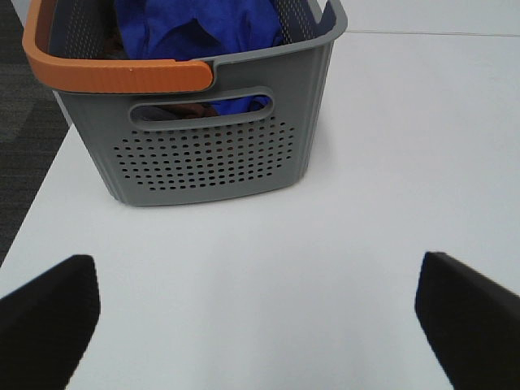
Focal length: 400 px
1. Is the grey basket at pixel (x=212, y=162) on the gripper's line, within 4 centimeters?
No.
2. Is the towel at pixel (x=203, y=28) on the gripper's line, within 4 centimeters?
No.
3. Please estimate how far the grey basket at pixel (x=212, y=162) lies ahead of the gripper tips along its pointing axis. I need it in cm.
26.9 centimeters.
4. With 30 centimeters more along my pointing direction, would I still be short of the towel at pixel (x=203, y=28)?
Yes.
